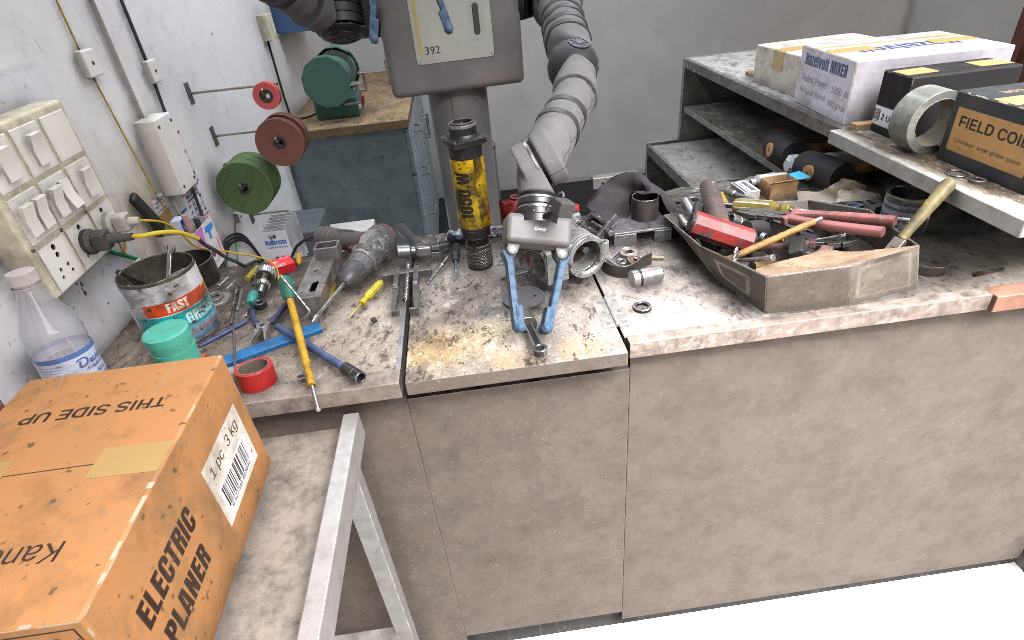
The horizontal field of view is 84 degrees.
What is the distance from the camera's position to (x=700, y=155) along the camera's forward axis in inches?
73.31

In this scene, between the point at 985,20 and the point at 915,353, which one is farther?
the point at 985,20

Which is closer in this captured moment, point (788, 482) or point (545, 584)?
point (788, 482)

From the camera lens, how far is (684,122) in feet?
6.418

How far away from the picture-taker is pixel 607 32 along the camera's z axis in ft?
10.501

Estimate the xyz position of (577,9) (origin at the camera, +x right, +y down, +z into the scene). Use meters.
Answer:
(0.133, -0.633, 1.164)

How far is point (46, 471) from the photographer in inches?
21.69

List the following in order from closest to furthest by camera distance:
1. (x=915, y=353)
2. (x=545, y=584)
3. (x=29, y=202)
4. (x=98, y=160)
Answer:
(x=29, y=202)
(x=915, y=353)
(x=98, y=160)
(x=545, y=584)

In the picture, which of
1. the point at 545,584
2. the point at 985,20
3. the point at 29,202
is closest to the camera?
the point at 29,202

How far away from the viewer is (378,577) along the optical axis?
1.002 metres

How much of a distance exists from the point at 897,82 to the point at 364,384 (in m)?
1.053

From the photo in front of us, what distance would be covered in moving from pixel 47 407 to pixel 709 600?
50.35 inches

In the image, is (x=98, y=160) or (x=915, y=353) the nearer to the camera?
(x=915, y=353)

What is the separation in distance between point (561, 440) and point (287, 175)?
1.595 m

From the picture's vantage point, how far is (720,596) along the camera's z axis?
4.208 feet

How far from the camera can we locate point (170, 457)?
1.831ft

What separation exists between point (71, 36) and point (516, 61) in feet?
2.811

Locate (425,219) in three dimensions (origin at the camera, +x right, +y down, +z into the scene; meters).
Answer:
(-0.344, -0.399, 2.269)

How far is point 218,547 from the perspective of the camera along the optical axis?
62.5 centimetres

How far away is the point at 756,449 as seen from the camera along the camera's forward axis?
1027mm

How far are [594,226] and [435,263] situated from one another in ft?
1.131

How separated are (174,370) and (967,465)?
138.2 centimetres

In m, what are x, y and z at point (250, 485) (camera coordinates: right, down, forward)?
(-0.330, 0.209, 0.721)
